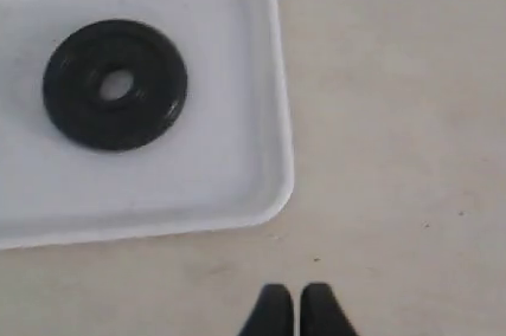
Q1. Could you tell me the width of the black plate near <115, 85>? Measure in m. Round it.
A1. Around 0.09 m.

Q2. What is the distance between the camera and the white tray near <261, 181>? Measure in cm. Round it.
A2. Around 36 cm.

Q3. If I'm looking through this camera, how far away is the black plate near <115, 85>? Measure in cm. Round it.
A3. Around 38 cm.

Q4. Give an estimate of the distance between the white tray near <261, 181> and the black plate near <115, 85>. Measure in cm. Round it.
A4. Around 12 cm.

